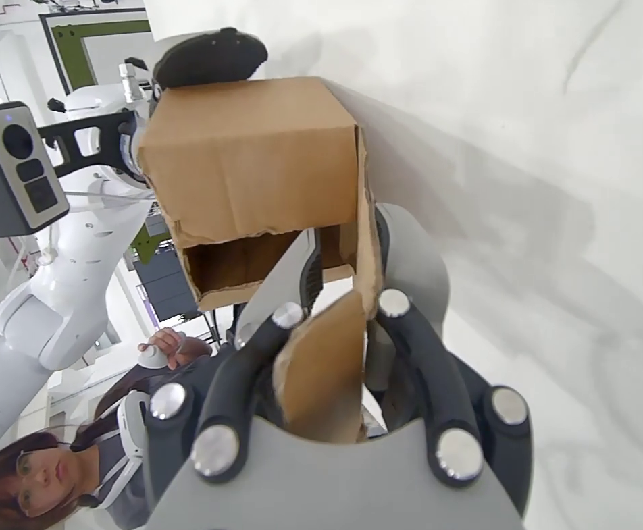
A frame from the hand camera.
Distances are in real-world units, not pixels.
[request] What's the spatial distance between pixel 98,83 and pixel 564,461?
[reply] approximately 1.103 meters
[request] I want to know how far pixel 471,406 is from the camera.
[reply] approximately 0.066 meters
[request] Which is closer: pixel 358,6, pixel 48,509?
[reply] pixel 358,6
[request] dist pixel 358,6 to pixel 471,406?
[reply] approximately 0.158 meters
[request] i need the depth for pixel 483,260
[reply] approximately 0.127 meters
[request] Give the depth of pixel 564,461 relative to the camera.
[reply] approximately 0.133 meters
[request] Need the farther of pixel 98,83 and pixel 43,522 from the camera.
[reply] pixel 98,83
